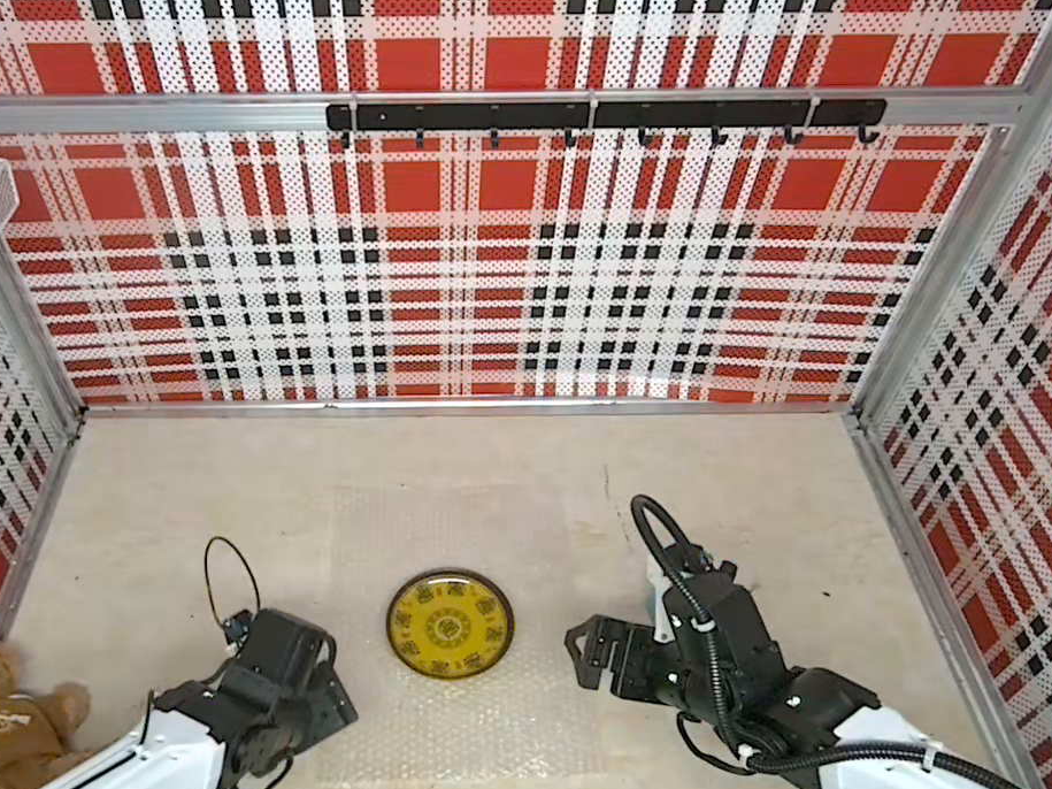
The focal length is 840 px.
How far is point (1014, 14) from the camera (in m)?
0.860
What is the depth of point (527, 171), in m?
0.997
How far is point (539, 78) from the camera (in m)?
0.906
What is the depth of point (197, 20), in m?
0.853
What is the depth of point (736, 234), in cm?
107.1
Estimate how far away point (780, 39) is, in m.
0.875
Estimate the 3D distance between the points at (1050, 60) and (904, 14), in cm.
15.9
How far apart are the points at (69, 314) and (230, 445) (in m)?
0.277
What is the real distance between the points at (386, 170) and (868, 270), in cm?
64.3
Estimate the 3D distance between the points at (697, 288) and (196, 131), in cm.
66.8
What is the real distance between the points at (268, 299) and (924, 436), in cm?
91.7
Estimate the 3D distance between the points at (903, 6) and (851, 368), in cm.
51.4
